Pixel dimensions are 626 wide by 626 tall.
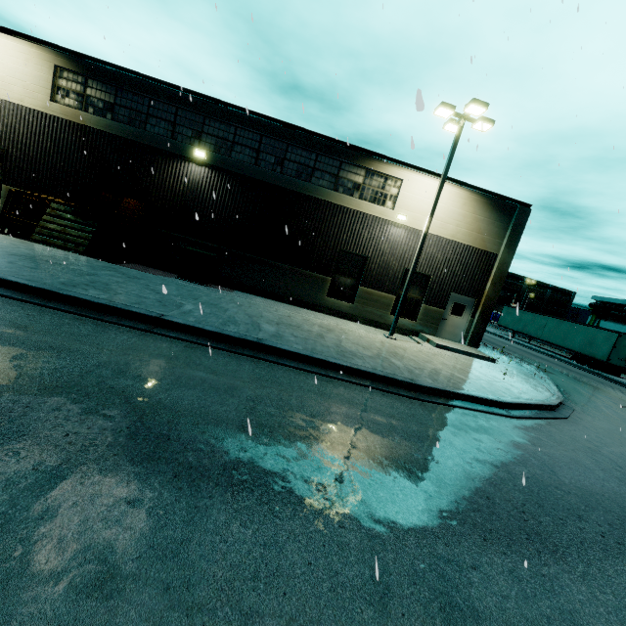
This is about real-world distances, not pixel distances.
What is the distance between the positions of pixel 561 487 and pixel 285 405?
5016mm

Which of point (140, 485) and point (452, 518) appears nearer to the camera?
point (140, 485)

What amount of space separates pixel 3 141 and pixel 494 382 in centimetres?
2248

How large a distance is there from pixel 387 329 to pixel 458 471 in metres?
11.8

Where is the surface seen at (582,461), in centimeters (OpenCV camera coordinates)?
(599, 329, 695)

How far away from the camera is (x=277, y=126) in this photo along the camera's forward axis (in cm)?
1436

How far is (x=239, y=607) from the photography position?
7.30 ft

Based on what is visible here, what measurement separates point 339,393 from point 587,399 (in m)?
14.2

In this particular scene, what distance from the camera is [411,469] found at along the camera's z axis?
4613 millimetres

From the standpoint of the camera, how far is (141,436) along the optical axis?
3631mm

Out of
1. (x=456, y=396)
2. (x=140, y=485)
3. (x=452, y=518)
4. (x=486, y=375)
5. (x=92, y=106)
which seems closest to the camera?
(x=140, y=485)

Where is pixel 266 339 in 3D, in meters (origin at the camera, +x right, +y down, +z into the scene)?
(-1.16, 0.67, 7.80)

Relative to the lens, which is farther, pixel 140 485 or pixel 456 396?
pixel 456 396

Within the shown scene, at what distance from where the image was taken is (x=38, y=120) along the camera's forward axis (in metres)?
13.7

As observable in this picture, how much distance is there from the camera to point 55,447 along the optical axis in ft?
10.3

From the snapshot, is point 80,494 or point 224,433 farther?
point 224,433

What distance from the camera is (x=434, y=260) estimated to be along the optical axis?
16.0 meters

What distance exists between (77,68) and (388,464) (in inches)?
752

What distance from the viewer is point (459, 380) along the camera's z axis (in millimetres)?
9742

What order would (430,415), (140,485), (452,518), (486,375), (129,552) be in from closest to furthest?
(129,552) → (140,485) → (452,518) → (430,415) → (486,375)

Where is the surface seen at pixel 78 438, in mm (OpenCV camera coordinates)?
(-2497, 1340, 3336)

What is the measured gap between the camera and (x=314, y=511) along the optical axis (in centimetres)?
329

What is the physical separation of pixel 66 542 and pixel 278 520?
1.69 metres
